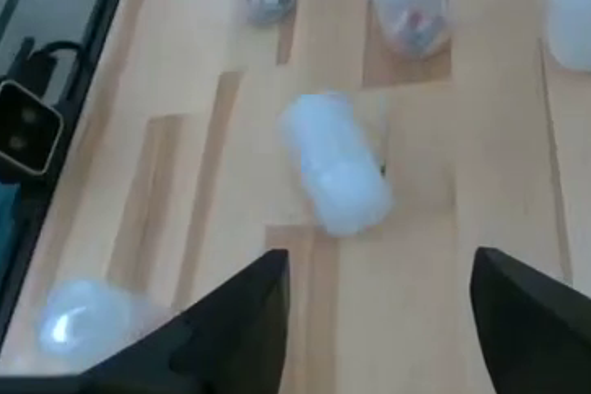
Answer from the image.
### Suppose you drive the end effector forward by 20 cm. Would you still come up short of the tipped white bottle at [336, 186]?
no

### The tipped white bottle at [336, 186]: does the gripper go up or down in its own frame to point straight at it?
down

